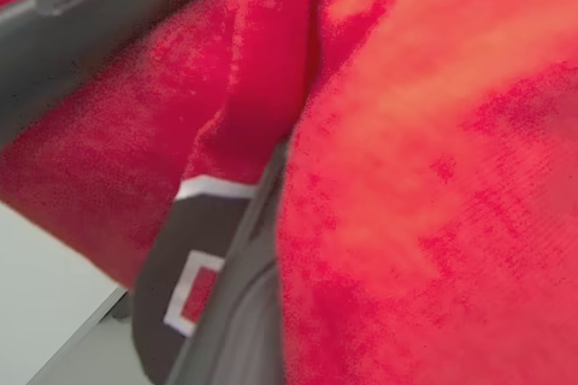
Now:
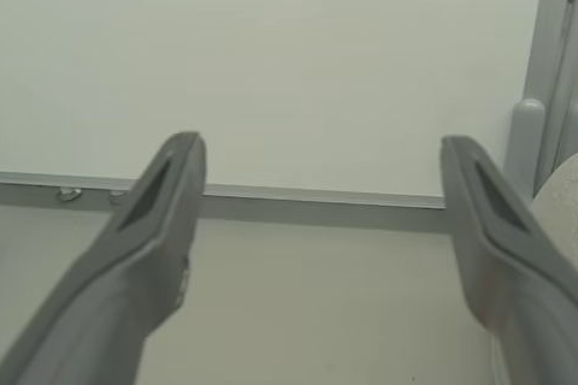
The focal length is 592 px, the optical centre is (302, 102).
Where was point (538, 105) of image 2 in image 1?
out of view
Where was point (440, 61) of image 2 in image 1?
out of view
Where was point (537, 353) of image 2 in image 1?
on the gripper
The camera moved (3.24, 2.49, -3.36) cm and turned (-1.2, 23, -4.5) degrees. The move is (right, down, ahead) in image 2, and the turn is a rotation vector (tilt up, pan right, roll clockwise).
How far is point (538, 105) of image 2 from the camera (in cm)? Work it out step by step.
Same point in image 1: out of view, so can't triangulate
Depth by eye ≈ 70.1 cm
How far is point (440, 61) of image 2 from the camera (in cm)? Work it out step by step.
Same point in image 1: out of view, so can't triangulate
Depth by eye ≈ 70.2 cm
